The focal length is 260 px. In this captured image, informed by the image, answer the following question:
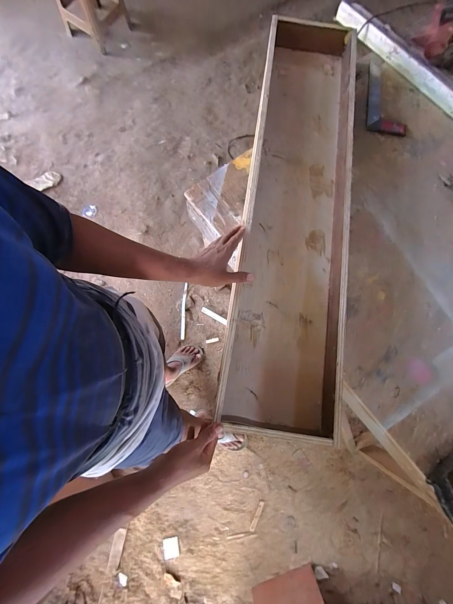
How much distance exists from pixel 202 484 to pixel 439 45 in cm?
185.0

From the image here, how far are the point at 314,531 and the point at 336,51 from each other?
1839 mm

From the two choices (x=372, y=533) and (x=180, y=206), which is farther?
(x=180, y=206)

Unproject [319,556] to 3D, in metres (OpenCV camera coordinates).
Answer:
(0.405, 1.111, 1.131)

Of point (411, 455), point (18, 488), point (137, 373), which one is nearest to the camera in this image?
point (18, 488)

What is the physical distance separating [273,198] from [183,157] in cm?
117.9

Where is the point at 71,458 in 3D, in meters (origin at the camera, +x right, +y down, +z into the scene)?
(-0.163, 0.164, 0.272)

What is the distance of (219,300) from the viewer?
141.2 cm

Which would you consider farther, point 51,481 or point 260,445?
point 260,445

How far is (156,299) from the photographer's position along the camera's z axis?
1.41 metres

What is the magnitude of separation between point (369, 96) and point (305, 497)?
1593 mm

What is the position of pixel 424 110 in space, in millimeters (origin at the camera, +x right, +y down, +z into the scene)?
(630, -612, 827)

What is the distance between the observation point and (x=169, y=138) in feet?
5.40

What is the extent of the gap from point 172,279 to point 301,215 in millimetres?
422

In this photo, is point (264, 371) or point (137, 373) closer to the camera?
point (137, 373)

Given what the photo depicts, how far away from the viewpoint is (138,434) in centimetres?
55.0

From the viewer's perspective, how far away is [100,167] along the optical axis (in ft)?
5.26

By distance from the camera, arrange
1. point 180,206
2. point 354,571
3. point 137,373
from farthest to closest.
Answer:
point 180,206 → point 354,571 → point 137,373

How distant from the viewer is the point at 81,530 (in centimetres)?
35.6

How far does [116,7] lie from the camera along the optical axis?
1614 millimetres

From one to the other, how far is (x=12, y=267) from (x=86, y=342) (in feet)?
0.37

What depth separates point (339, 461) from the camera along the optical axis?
1196mm

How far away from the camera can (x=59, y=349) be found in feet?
0.86
